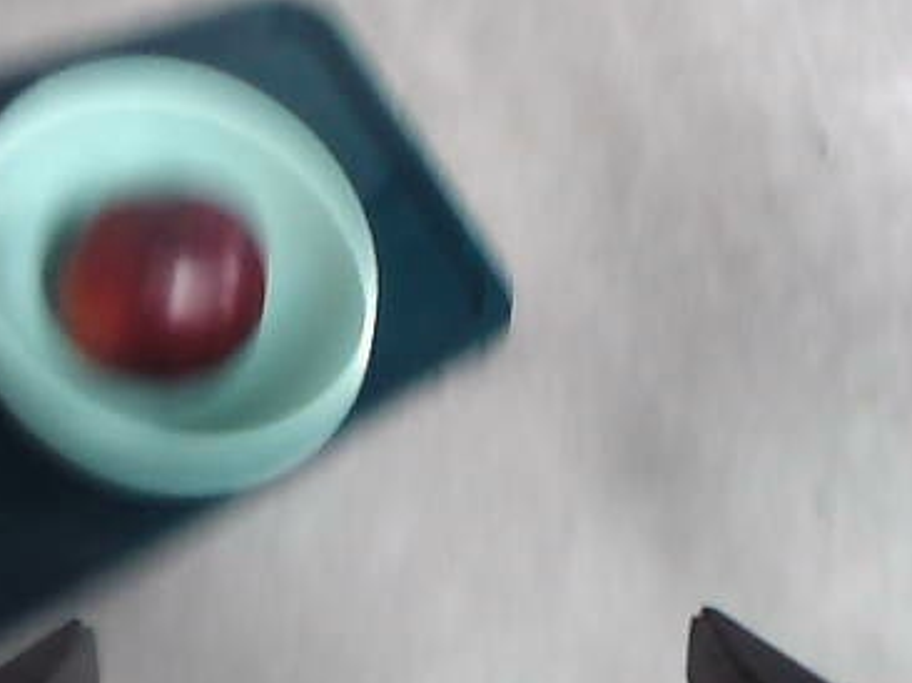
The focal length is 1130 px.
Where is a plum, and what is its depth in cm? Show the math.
Location: (163, 285)
Edge pixels: (61, 290), (265, 290)
Span in the image = 265 - 61 = 204 px
Real span: about 6.1 cm
Depth = focal length * real span / span in the image = 1130 * 6.1 / 204 = 33.8 cm
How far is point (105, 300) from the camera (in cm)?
32.9
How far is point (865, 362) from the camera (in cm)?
52.7
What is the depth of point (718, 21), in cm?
57.5
